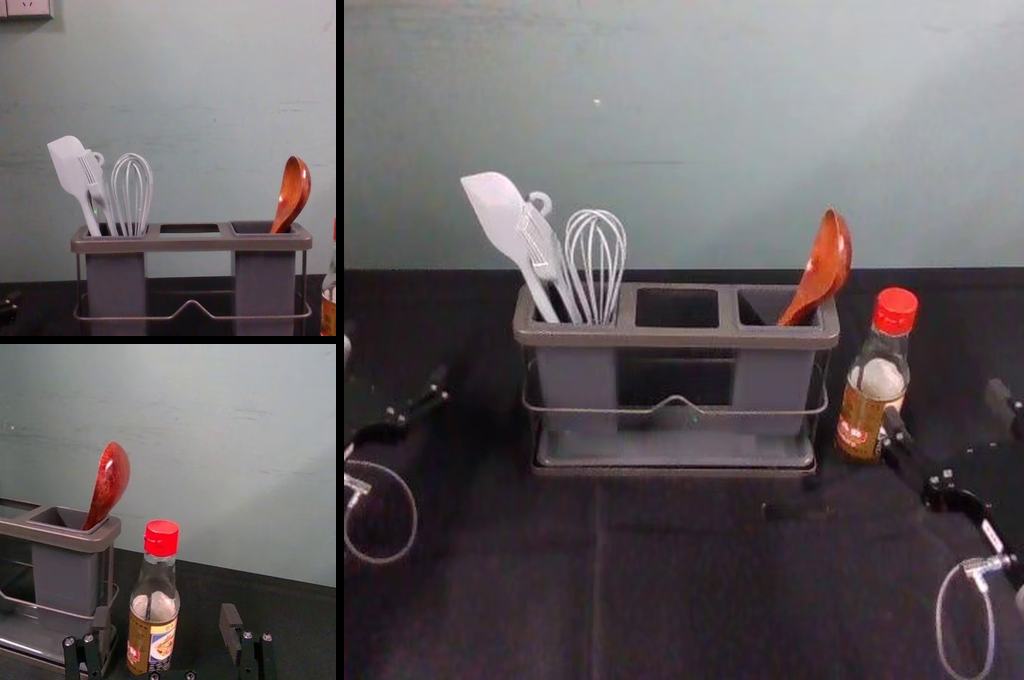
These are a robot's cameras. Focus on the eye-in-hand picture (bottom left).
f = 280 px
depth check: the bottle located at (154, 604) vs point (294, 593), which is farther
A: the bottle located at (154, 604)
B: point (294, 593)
B
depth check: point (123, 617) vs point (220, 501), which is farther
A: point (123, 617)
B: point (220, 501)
B
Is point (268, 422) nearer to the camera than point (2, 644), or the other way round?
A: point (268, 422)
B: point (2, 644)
B
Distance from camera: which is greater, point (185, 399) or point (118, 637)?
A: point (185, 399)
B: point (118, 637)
A
